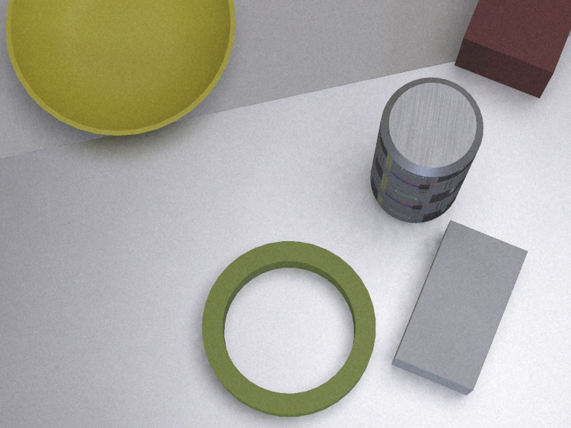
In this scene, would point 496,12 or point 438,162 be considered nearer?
point 438,162

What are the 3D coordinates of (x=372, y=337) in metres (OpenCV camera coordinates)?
(0.050, 0.070, 0.905)

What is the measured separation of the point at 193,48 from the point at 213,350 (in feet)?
0.609

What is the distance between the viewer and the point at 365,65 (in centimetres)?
96.0

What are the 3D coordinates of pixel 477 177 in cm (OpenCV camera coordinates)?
(11.5, -2.1, 94.7)

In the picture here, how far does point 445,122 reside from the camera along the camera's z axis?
0.816 meters

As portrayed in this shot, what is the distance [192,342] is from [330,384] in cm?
8.8

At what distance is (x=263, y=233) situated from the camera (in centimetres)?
94.2

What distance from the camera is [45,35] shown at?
37.58 inches

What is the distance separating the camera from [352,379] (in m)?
0.901

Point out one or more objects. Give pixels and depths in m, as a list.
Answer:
- block [460, 308]: 0.895 m

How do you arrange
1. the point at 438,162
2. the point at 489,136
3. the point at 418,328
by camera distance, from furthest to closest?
the point at 489,136 > the point at 418,328 > the point at 438,162

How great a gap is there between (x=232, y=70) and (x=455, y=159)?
0.199 meters

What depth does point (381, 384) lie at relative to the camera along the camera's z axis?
3.031 ft

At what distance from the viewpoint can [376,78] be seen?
37.78 inches

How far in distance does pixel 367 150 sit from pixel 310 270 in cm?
8.1

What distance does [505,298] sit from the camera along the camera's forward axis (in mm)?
896

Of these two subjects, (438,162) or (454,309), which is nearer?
(438,162)
